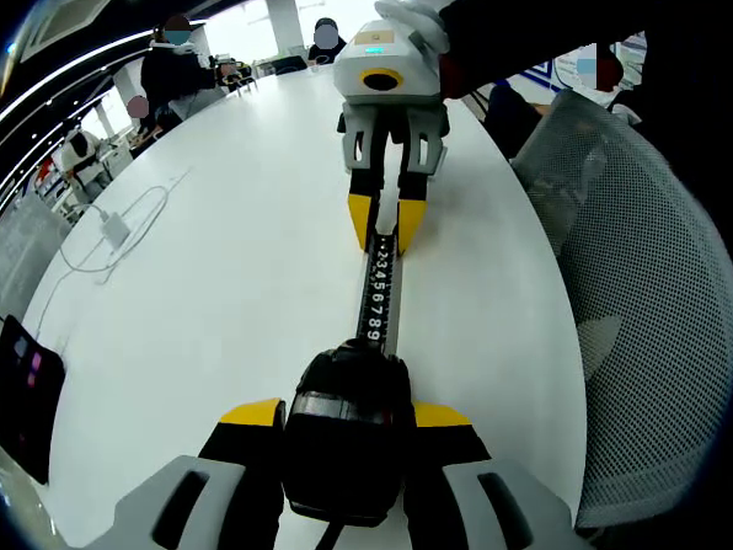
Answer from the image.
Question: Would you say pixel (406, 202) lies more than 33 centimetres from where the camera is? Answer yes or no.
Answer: No

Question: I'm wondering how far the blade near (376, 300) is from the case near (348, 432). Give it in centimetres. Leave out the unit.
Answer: 12.9

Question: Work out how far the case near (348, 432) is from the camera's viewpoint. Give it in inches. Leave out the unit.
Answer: 2.9

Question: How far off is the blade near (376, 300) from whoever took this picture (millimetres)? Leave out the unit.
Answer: 198

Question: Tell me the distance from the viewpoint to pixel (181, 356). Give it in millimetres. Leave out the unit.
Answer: 178

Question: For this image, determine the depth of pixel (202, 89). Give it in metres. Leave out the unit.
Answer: 0.942

